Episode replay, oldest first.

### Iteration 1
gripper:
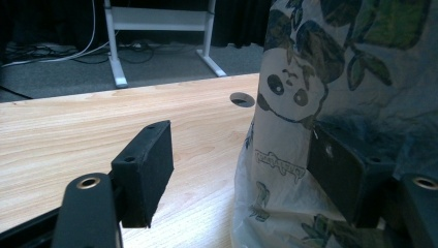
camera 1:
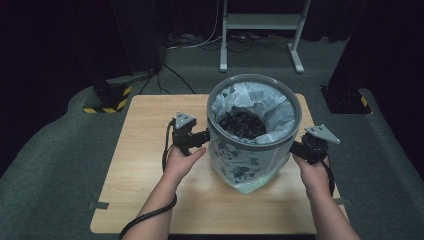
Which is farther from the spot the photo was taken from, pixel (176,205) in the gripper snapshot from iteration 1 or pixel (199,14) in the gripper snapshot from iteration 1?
pixel (199,14) in the gripper snapshot from iteration 1

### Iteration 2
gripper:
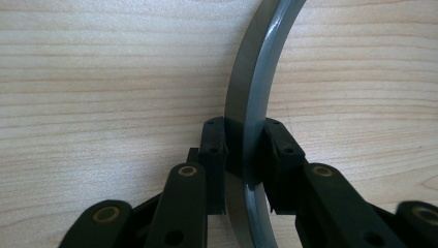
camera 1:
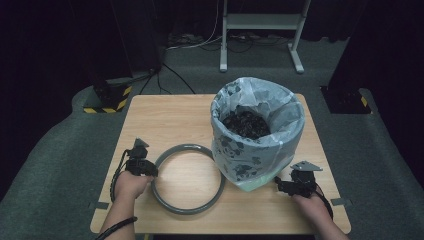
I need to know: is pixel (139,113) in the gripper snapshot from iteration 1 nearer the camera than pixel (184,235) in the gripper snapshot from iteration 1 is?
nope
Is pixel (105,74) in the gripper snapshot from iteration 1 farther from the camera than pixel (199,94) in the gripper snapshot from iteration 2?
yep
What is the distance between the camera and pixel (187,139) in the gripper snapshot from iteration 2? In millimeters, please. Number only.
121
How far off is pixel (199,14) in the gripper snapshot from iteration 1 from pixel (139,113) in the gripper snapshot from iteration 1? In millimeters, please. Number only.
1583
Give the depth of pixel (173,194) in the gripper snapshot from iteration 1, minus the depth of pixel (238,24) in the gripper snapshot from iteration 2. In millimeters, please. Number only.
138
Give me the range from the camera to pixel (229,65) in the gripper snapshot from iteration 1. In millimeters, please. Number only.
1935
